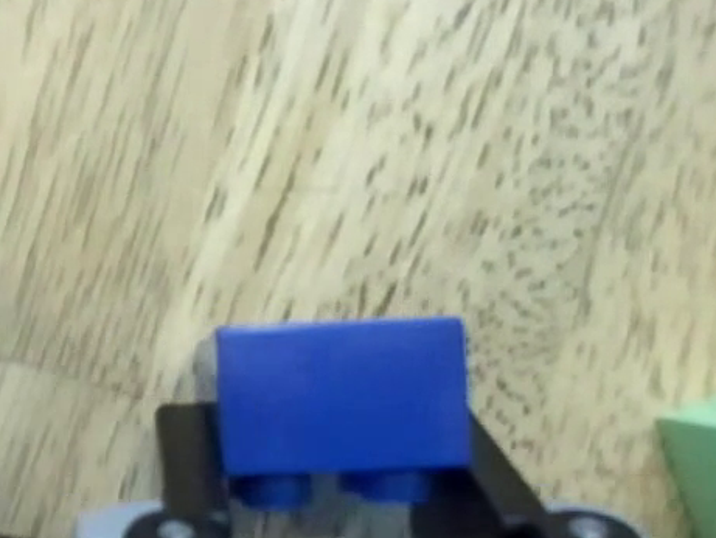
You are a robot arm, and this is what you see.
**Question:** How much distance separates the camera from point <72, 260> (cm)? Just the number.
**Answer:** 17.3

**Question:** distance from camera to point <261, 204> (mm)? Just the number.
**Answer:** 181

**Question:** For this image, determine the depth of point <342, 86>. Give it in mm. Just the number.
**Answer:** 185

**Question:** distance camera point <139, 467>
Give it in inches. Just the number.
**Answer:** 6.9

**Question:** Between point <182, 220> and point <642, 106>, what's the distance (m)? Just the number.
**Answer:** 0.076

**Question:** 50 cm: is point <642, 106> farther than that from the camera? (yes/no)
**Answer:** No.

